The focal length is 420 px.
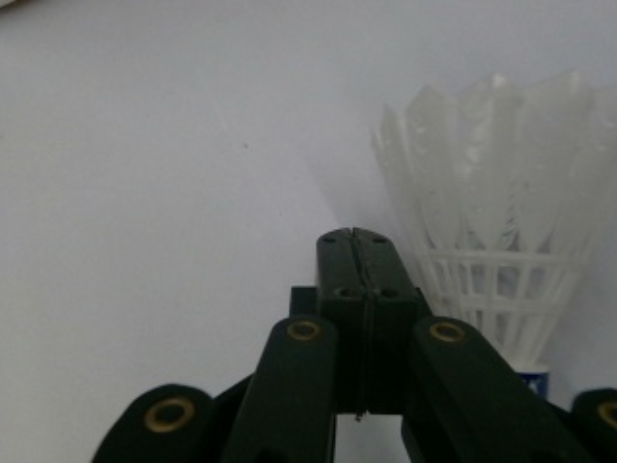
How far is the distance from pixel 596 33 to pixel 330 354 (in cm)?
15.6

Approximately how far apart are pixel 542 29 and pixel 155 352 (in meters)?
0.17

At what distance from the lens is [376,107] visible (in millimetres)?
148

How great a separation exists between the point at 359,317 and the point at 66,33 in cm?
19.3

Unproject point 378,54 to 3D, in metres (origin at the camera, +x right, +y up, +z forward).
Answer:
(0.026, 0.066, 0.156)

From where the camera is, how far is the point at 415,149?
0.347ft

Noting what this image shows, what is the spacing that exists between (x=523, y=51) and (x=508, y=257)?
0.10 meters

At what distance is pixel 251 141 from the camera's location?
0.15 m

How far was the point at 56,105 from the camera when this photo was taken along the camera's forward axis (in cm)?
17.1

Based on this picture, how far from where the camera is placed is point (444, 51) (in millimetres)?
152

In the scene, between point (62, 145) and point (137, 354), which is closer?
point (137, 354)

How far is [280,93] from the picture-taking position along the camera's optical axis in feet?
0.51

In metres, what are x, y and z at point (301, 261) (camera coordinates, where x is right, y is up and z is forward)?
(-0.002, -0.009, 0.131)

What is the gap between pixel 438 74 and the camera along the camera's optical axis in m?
0.15

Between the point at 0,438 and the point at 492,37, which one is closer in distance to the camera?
the point at 0,438

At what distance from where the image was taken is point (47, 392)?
0.13 meters

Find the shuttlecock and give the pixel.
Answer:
[517,203]

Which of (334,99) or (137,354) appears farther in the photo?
(334,99)
